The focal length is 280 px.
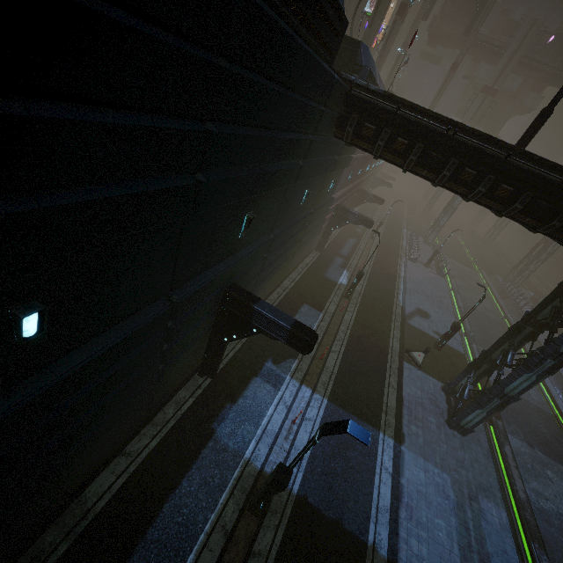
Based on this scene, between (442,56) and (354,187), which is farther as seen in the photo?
(442,56)

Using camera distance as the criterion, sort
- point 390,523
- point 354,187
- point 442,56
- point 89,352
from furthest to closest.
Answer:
point 442,56
point 354,187
point 390,523
point 89,352

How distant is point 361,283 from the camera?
25.2m

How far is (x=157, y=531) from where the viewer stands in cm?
798

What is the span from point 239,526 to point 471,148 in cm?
1449

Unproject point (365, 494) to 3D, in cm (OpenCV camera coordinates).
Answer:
(323, 821, 1083)

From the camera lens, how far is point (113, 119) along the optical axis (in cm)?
330

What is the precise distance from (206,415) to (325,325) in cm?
980

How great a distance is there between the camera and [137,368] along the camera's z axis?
23.0 feet

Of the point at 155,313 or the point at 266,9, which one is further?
the point at 155,313

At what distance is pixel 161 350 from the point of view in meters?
7.73

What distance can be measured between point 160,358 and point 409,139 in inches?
463

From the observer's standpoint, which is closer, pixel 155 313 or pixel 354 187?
pixel 155 313

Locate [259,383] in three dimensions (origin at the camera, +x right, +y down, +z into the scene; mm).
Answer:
(-1002, 4764, 13086)

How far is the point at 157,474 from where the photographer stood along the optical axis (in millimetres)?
9023

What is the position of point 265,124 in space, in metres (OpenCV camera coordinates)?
(-0.38, -3.64, 6.53)

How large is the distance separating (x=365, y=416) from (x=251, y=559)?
7611mm

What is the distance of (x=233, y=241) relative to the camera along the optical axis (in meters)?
8.88

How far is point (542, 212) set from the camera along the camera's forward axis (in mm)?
9820

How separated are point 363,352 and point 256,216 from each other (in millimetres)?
12064

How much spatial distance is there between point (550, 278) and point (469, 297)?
3587cm

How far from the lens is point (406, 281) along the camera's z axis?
2955 cm

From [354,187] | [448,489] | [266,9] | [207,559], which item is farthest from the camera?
[354,187]
